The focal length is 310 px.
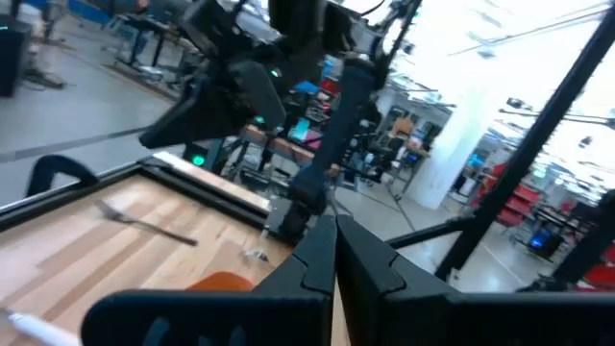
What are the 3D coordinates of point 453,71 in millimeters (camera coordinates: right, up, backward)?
(2122, 1536, -4569)

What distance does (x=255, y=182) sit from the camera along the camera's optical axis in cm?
282.5

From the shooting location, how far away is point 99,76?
435.3 cm

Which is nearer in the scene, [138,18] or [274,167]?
[274,167]

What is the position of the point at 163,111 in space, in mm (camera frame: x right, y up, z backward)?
(-2000, 887, -4258)

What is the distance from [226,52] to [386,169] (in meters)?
1.62

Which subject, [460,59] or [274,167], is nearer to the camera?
[274,167]

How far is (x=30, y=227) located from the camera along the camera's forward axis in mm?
421

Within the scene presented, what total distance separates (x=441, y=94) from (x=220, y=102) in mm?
4999

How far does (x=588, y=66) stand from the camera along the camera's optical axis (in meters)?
0.57

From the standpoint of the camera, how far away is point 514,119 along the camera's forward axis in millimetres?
4627

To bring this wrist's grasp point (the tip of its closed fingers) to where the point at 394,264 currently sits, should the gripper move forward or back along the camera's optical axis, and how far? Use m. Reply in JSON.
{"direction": "back", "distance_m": 0.041}

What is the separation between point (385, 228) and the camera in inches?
134.99

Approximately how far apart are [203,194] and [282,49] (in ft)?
1.53

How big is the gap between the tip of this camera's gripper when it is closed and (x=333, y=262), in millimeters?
39

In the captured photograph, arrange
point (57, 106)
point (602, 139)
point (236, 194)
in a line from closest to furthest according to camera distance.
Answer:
point (236, 194), point (57, 106), point (602, 139)

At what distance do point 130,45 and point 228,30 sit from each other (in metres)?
6.08

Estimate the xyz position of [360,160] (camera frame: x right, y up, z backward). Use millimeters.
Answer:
(293, 83, -1780)

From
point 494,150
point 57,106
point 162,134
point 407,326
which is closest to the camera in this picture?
point 407,326

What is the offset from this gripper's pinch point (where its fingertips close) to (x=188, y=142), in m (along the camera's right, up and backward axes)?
(-0.118, 0.048, -0.169)

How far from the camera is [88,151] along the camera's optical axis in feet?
8.03

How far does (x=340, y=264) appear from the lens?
0.287 feet

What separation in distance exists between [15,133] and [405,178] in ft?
15.58

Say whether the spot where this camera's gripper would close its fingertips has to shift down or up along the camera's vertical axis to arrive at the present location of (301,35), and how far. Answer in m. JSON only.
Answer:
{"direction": "up", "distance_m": 0.156}

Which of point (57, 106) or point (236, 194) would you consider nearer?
point (236, 194)

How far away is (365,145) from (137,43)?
510.4cm

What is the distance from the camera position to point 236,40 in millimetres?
281
